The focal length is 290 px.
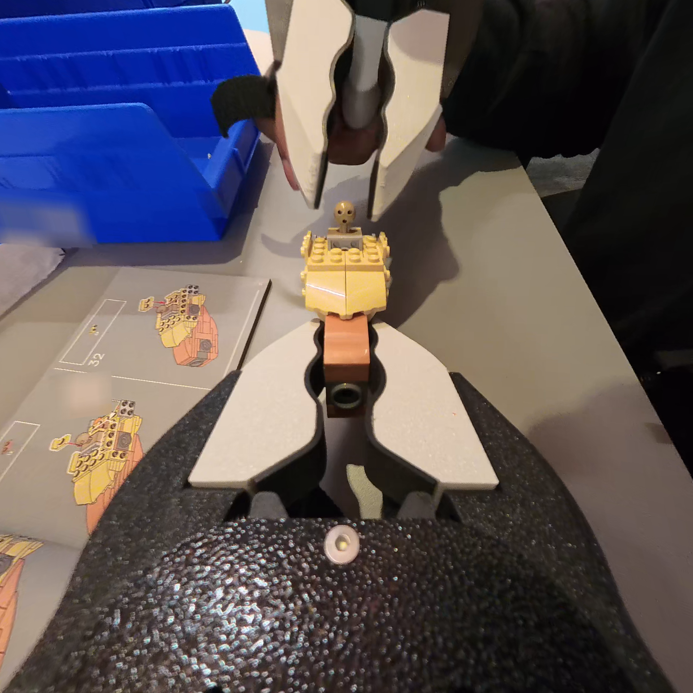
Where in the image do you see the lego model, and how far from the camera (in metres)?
(344, 277), 0.119 metres

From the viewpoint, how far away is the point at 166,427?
168 mm

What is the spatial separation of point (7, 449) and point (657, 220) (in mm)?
403

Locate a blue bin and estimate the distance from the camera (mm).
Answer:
[112, 149], 183 mm

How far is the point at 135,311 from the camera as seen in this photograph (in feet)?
0.704

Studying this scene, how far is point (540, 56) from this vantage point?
23.4 centimetres

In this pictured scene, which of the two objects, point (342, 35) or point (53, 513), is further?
point (53, 513)

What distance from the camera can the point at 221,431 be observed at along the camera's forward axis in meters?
0.073

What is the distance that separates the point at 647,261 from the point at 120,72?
0.496 m

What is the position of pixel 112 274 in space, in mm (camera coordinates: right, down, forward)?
(-193, -59, 239)

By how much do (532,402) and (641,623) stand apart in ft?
0.318

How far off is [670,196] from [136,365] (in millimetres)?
340

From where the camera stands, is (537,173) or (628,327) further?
(537,173)

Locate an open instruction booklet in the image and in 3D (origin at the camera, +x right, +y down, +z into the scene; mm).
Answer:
(157,338), at (-130, -6, 201)

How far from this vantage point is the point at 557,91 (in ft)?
0.819

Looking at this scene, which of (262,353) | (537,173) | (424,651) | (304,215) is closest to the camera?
(424,651)

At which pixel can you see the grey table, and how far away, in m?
(487,300), 0.209 m

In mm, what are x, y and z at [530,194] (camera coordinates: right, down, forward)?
(170, -140, 268)

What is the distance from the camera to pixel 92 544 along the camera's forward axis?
0.052 m

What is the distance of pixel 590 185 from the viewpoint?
22.7cm

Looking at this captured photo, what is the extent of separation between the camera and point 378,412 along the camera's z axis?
7.9 centimetres
